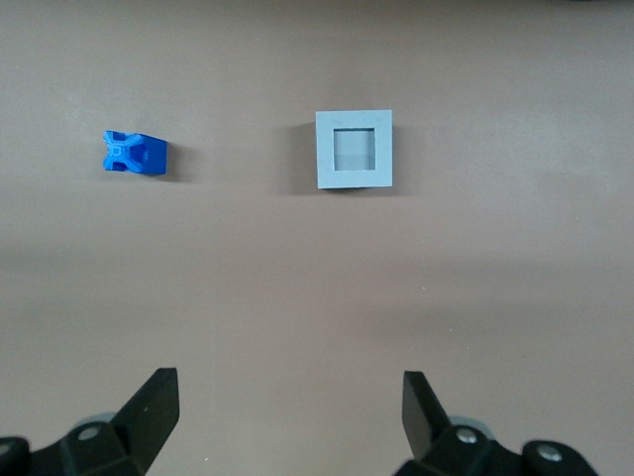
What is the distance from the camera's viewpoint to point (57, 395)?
55.6cm

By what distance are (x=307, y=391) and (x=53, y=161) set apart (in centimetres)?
48.1

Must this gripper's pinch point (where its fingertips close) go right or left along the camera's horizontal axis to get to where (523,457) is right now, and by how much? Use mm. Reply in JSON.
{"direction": "right", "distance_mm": 62}

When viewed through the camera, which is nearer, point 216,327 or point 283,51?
point 283,51

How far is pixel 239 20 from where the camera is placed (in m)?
0.499

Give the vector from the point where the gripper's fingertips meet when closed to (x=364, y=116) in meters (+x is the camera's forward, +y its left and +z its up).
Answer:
(0.297, -0.060, 0.198)

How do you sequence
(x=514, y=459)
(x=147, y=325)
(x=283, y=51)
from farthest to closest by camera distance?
(x=147, y=325)
(x=283, y=51)
(x=514, y=459)

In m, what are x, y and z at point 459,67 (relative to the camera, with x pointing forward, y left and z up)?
(0.522, -0.190, 0.235)

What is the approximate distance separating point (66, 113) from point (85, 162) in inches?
2.62

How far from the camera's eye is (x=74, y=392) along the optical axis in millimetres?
557

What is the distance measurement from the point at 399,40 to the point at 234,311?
0.442m

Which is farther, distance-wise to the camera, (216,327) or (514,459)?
(216,327)

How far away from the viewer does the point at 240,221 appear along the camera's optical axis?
21.12 inches

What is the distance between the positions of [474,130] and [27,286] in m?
0.666

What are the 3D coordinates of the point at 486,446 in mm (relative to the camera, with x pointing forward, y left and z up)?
(93, -40, -51)

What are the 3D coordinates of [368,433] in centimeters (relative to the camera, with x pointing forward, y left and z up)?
(58.5, -7.2, -30.1)

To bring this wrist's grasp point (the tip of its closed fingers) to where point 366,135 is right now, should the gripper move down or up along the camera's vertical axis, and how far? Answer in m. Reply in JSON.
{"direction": "up", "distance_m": 0.178}

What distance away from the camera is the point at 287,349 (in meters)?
0.563

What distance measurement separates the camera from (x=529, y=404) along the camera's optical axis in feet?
1.940

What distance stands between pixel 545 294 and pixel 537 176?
6.96 inches

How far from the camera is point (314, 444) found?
1.916 feet

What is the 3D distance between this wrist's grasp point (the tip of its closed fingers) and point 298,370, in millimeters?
437

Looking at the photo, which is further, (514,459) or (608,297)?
(608,297)

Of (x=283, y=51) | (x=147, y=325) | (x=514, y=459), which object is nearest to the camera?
(x=514, y=459)

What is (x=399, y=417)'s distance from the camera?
1.907 ft

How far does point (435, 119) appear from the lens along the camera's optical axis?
1.740 ft

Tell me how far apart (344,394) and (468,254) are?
279 millimetres
